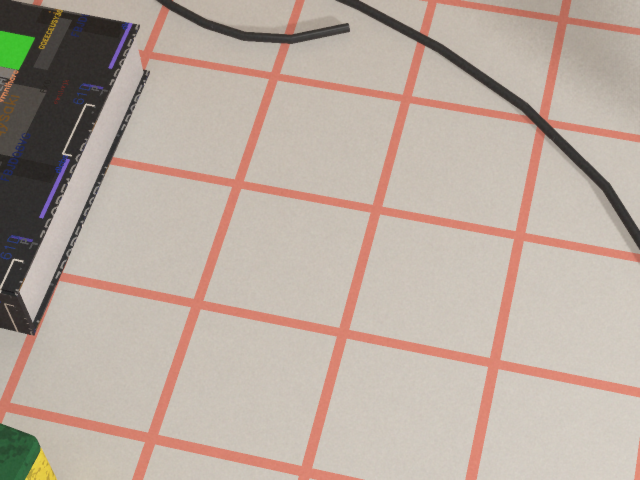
Give the depth of the spot at [119, 389] relative to the camera. Report lengths in inches. Roughly is fine.
Answer: 18 inches
Camera-to-spot at [211, 403] range, in inches? Roughly is fine.
Answer: 17 inches
For the log: distance between the spot at [76, 303] and the spot at [334, 450], in inches? Roughly is fine.
Answer: 4 inches
